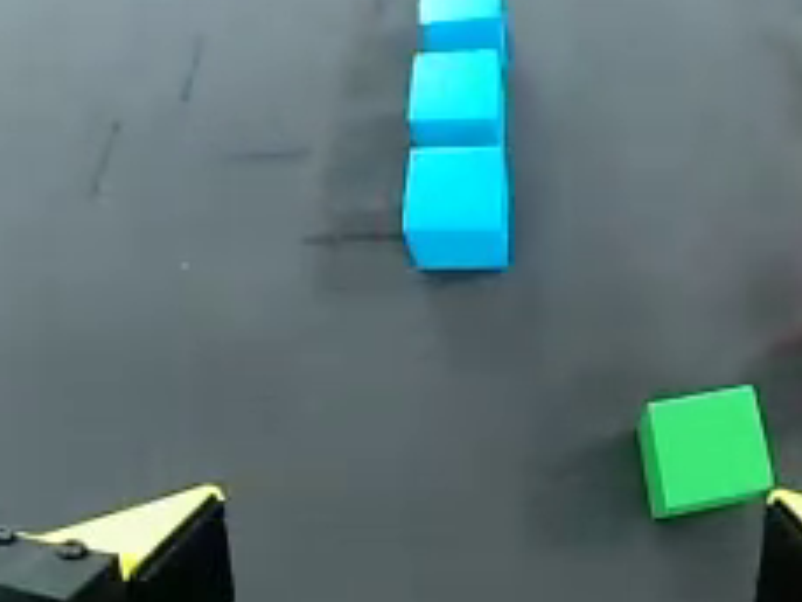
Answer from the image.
Input: Put a dot at the midpoint of the blue cube at 453,183 and the green cube at 705,442: is the green cube at 705,442 to the dot's left or right?
Output: right
Input: For someone facing the camera, would it be right to tell them the green cube at 705,442 is on their right compared to the blue cube at 453,183?
Output: no
